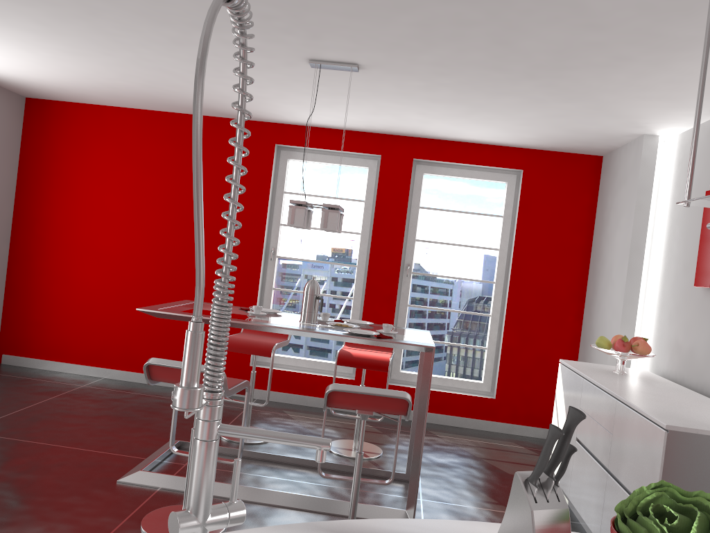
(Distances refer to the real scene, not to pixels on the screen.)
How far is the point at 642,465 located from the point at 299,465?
2191 mm

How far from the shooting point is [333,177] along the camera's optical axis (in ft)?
19.2

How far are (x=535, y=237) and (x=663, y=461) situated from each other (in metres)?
3.18

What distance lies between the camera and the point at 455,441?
515cm

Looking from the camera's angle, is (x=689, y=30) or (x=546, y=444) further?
(x=689, y=30)

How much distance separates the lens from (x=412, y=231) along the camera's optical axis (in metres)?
5.79

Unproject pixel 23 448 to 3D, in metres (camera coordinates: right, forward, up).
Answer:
(-2.07, 3.85, -1.14)

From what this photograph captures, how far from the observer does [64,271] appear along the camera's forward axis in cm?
595

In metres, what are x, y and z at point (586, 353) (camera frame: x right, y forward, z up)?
(2.01, 5.35, -0.76)

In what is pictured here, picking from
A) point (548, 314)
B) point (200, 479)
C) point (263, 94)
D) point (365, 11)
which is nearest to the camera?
point (200, 479)

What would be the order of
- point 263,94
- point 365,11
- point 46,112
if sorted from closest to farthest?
point 365,11 < point 263,94 < point 46,112

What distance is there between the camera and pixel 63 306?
5.95 m

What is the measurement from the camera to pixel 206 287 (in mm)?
5838

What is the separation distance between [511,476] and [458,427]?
1.20m

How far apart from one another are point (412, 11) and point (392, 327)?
1756 mm

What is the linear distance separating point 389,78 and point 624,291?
2.37 m

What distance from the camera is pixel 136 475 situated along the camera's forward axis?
356 cm

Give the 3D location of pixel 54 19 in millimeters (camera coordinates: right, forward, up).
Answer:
(-1749, 3579, 1435)

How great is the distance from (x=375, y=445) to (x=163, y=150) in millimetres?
3364

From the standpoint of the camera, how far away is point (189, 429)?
4622 mm

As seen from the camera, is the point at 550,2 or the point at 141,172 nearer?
the point at 550,2

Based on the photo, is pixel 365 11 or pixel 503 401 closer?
pixel 365 11

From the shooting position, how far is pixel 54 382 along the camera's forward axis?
5.52 meters
